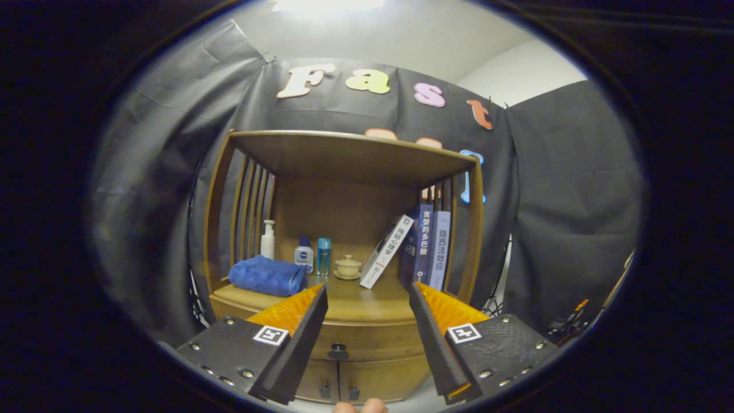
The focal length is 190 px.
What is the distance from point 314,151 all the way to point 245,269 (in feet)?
1.125

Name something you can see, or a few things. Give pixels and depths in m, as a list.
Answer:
- lidded cup (347, 267): 0.525 m
- white pump bottle (267, 240): 0.498 m
- leaning book (386, 250): 0.483 m
- small white bottle (303, 256): 0.542 m
- drawer (367, 345): 0.274 m
- folded blue towel (269, 276): 0.338 m

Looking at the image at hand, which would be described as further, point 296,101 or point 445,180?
point 296,101

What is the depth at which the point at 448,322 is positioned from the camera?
0.082 meters

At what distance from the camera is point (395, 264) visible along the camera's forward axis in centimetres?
64.0

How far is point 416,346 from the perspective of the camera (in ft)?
0.973

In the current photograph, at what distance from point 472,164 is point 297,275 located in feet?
1.653

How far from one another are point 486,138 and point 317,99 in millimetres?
983

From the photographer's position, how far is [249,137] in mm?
292

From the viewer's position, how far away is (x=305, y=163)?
1.547 feet

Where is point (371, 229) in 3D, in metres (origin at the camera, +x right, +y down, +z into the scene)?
(0.000, 0.060, 0.659)

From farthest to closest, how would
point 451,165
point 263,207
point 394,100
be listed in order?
1. point 394,100
2. point 263,207
3. point 451,165

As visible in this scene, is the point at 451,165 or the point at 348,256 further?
the point at 348,256

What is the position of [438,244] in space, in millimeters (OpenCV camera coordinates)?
(157, 80, 416)

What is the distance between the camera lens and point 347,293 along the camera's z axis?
422mm

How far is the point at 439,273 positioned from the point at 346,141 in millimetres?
392

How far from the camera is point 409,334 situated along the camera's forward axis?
290 mm

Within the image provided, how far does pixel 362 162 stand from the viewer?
44.7 centimetres
